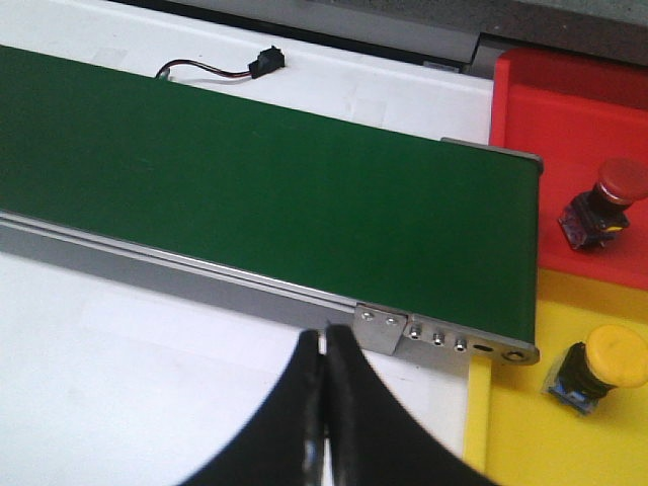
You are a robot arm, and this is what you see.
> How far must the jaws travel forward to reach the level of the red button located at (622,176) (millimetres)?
256 millimetres
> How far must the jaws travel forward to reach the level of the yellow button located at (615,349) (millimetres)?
156 millimetres
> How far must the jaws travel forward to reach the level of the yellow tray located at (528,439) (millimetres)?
169 millimetres
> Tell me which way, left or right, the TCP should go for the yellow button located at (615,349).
right
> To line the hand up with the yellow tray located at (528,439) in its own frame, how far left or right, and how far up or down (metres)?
right: 0.134 metres, then down: 0.178 metres
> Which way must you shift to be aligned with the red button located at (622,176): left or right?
right
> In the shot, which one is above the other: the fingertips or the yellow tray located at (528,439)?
the fingertips
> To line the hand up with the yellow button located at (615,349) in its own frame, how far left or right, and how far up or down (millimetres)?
right: 169 millimetres, then down: 98 millimetres
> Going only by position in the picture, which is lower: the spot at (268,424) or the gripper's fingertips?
the spot at (268,424)
